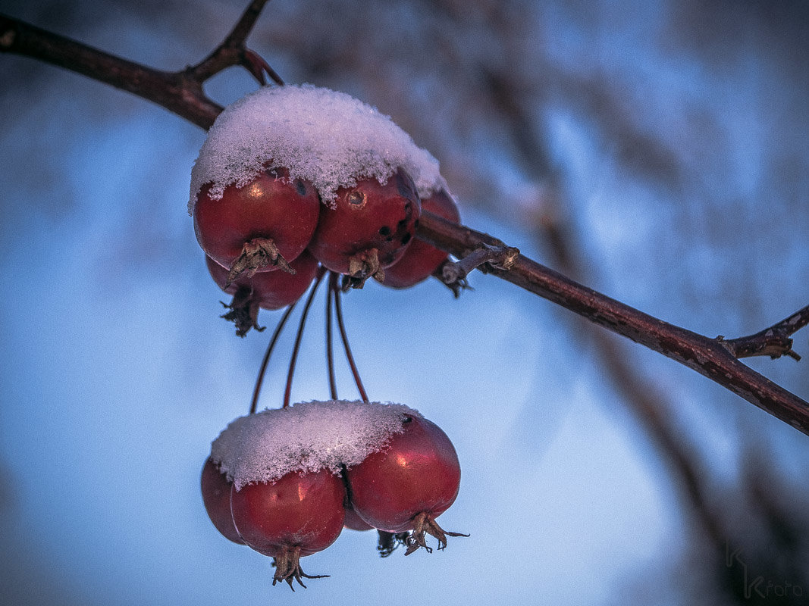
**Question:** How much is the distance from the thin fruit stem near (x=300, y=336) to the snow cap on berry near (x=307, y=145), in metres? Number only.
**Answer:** 0.036

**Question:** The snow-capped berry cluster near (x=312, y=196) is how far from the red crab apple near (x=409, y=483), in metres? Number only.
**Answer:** 0.037

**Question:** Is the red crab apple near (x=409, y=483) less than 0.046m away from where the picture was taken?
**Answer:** no

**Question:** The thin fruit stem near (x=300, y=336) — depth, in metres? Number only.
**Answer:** 0.122

